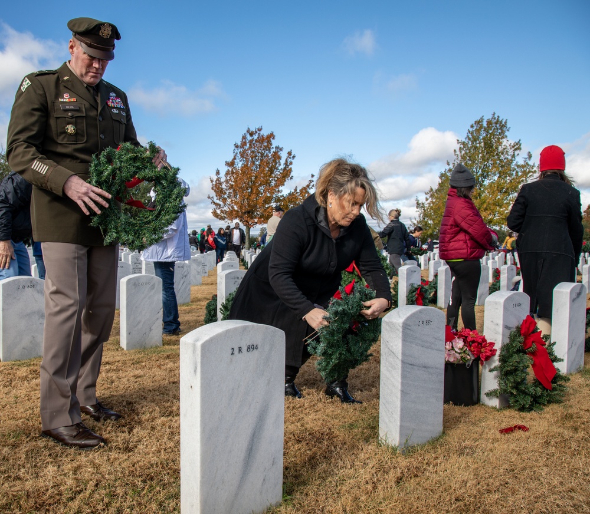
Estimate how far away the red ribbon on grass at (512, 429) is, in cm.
333.4
